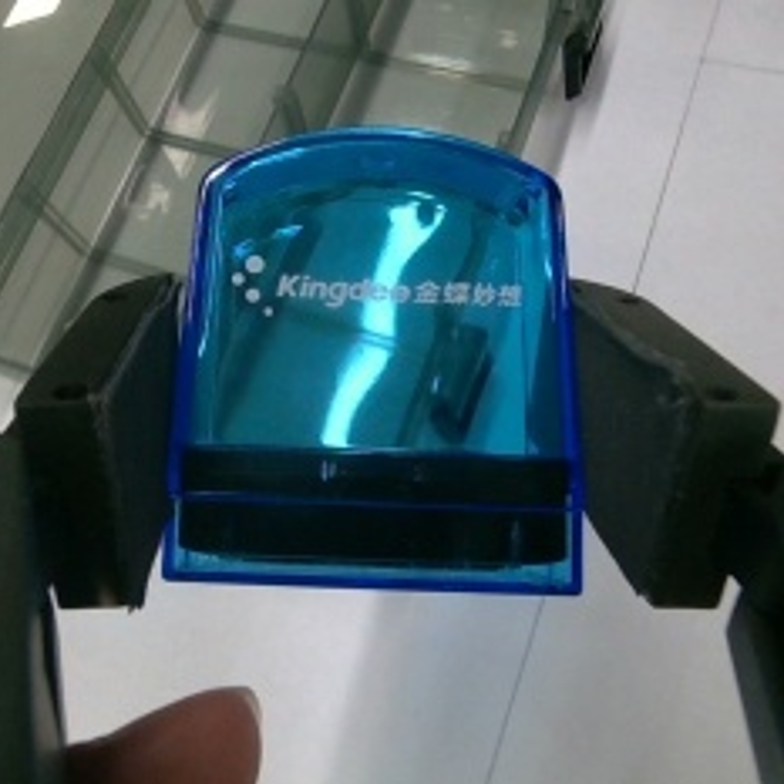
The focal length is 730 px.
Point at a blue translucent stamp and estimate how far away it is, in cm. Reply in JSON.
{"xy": [371, 469], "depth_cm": 9.2}
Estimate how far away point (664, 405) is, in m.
0.080
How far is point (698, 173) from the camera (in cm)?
21.9
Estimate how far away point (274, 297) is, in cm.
9.8
